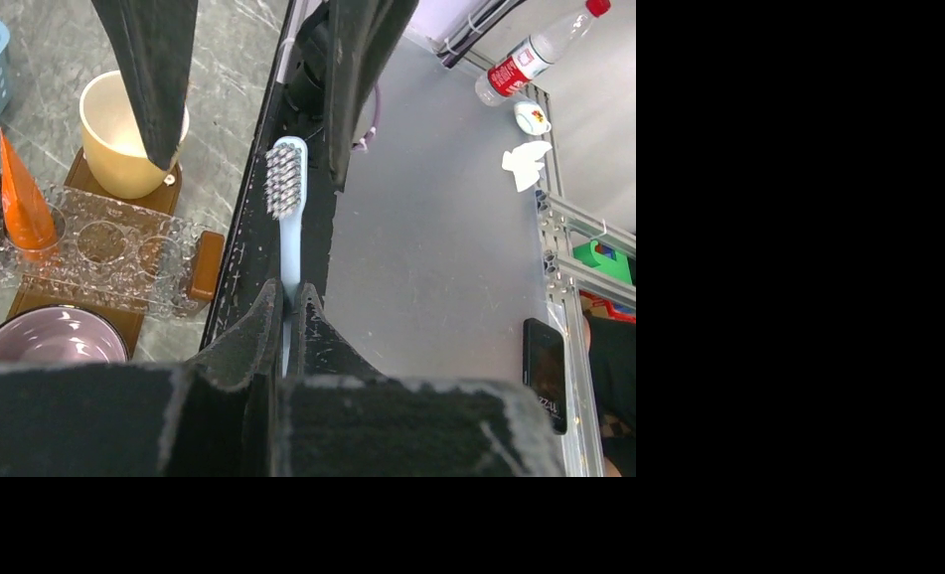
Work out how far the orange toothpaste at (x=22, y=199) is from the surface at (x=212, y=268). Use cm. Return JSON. {"estimate_cm": 14.2}
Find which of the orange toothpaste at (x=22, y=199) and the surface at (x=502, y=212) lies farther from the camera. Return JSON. {"estimate": "surface at (x=502, y=212)"}
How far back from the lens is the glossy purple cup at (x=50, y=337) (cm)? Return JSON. {"estimate_cm": 30.5}
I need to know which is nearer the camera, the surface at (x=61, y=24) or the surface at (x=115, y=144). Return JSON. {"estimate": "surface at (x=115, y=144)"}
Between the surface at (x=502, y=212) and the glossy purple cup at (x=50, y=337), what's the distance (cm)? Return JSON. {"estimate_cm": 65.2}
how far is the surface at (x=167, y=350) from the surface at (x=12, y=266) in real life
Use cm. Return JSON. {"estimate_cm": 15.4}
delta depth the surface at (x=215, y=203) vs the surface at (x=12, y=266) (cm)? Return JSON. {"estimate_cm": 18.2}
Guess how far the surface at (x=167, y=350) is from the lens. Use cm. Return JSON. {"estimate_cm": 40.4}
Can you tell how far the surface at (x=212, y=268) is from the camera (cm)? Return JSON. {"estimate_cm": 35.2}
